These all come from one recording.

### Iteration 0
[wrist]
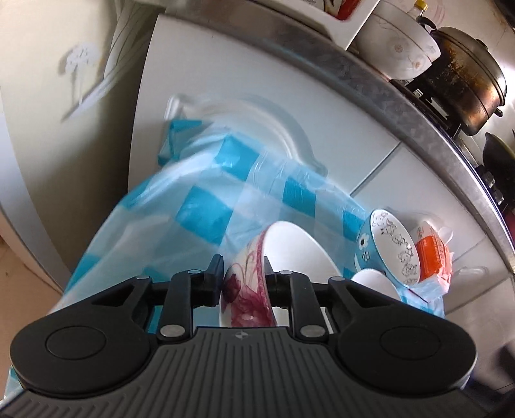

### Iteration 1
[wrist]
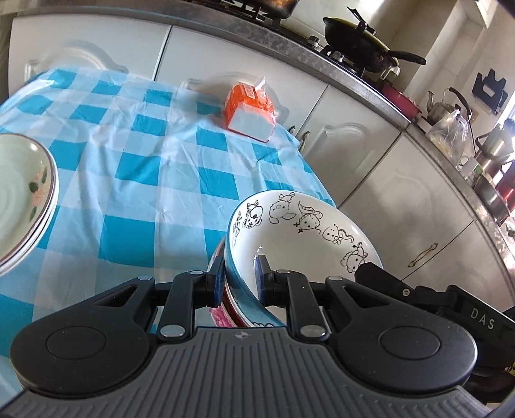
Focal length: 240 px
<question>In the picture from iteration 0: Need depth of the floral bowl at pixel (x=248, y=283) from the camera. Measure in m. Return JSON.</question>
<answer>{"value_m": 0.105}</answer>
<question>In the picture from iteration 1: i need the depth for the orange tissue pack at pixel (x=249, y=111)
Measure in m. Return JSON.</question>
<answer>{"value_m": 0.406}</answer>
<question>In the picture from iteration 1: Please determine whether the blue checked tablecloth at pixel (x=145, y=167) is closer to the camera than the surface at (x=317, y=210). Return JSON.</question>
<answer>{"value": false}</answer>
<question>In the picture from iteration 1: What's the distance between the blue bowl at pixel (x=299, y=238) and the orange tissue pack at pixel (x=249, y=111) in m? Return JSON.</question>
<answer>{"value_m": 0.290}</answer>
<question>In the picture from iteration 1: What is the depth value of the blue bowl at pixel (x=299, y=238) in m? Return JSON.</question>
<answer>{"value_m": 0.198}</answer>
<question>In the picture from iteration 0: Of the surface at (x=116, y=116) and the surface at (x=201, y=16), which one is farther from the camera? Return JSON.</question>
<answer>{"value": "surface at (x=116, y=116)"}</answer>
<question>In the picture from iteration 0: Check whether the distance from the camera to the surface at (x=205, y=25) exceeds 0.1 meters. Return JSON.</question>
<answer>{"value": true}</answer>
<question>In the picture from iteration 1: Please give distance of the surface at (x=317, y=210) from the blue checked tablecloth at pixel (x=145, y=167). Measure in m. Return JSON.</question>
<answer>{"value_m": 0.218}</answer>
